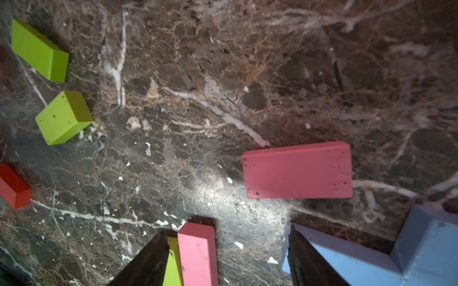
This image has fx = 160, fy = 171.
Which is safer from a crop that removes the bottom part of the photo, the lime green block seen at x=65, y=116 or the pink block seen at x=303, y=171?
The lime green block
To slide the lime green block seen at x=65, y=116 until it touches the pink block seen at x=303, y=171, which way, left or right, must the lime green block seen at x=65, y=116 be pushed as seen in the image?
Right
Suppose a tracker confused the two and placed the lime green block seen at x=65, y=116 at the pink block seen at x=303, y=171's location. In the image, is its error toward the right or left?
Right
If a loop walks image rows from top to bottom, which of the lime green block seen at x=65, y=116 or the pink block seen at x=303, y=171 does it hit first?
The lime green block
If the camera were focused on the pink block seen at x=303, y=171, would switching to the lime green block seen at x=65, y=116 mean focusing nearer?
No
